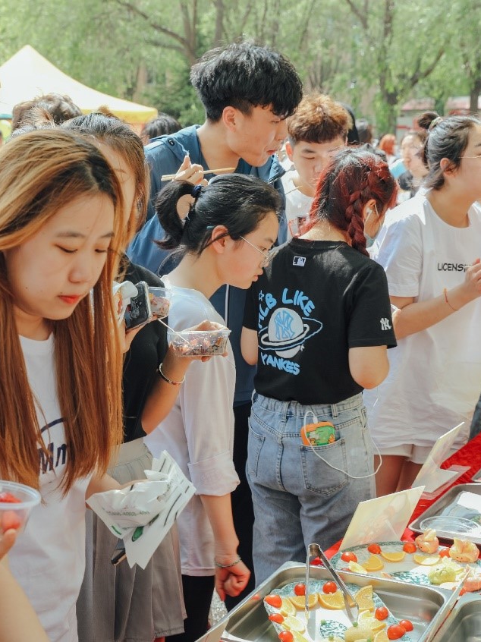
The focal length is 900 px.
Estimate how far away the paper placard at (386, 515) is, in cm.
215.4
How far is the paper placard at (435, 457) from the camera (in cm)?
244.9
